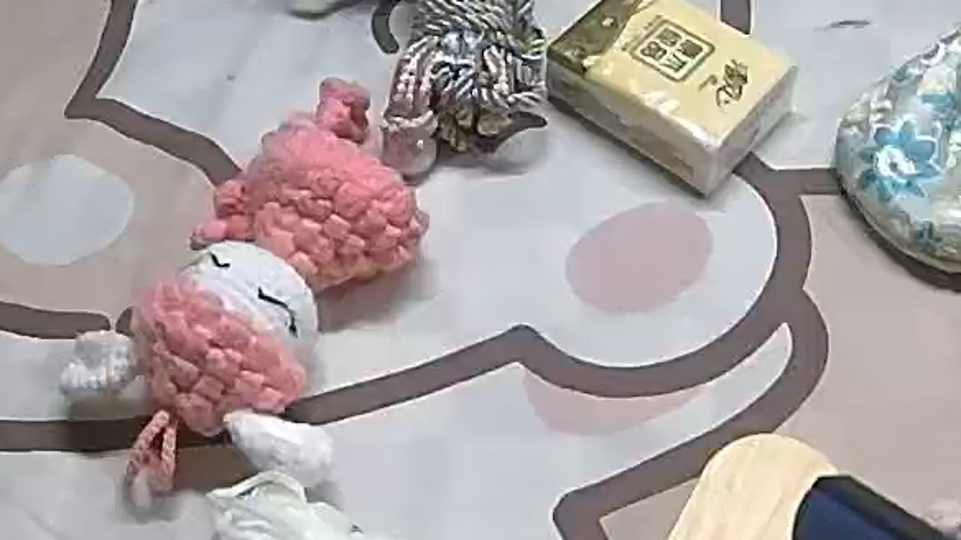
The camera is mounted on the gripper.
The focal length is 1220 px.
If crop_x is updated from the yellow packet at (670, 76)'s center x to the pink doll's center x, does the crop move toward the right or left?
A: left
B: right
A
If a gradient fades the image to black at its bottom edge, which of the yellow packet at (670, 76) or the pink doll would be dimmed more?
A: the yellow packet
B: the pink doll
B
Packing a shelf left to right in the order shown in the photo, does the yellow packet at (670, 76) go in before or after the pink doll?
A: after
B: before
A
